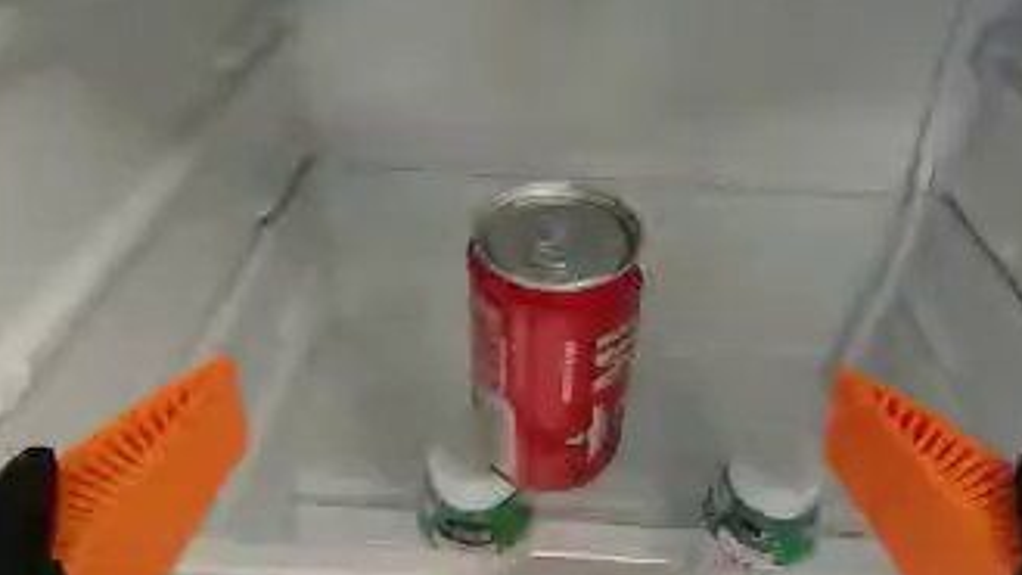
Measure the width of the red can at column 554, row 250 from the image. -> 2.1 in.
